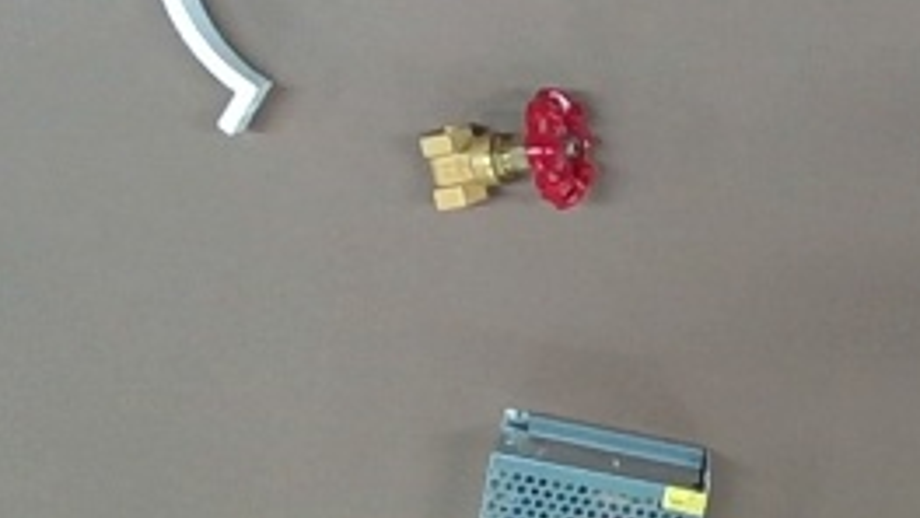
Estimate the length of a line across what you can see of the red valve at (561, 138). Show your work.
Real size ≈ 4.9 cm
Edge pixels: (561, 92), (561, 208)
Apparent size = 208 - 92 = 116 px
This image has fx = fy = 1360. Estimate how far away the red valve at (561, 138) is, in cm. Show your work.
Distance = focal length * real size / apparent size = 1360 * 4.9 / 116 = 57.4 cm
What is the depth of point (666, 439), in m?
0.641
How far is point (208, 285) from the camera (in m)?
0.638
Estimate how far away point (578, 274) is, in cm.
62.9
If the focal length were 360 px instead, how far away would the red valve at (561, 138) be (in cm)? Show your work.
Distance = focal length * real size / apparent size = 360 * 4.9 / 116 = 15.2 cm
